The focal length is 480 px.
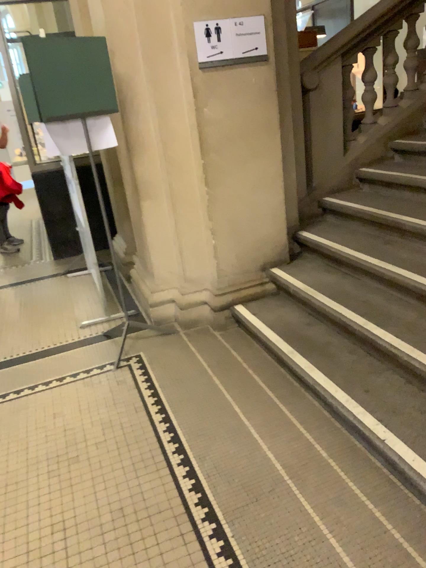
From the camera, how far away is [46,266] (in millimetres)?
4891

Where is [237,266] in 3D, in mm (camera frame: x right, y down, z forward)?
(155, -106, 3135)

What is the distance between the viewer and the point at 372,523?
1643 millimetres

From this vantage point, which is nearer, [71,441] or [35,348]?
[71,441]

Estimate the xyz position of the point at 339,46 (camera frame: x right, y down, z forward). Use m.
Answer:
(0.86, -1.62, 3.28)

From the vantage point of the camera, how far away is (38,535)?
178cm

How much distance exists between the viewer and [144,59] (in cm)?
273

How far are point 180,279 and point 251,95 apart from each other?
49.4 inches

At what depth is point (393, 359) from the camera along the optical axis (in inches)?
86.3

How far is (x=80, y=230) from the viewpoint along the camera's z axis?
3162 mm

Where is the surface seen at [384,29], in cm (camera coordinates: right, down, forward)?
(124, -185, 348)

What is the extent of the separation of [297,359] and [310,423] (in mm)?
345

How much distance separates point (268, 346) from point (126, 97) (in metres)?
1.76

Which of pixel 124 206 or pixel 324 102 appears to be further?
pixel 124 206

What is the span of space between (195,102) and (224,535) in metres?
2.23

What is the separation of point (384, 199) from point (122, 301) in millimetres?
2039

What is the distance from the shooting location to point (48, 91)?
2.45 m

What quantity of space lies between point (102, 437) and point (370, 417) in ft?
4.02

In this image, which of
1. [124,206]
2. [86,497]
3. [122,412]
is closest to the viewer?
[86,497]

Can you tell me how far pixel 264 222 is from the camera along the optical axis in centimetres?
312

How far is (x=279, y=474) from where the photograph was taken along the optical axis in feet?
6.24

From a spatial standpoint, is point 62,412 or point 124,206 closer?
point 62,412

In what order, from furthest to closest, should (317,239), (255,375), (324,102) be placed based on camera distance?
(324,102), (317,239), (255,375)
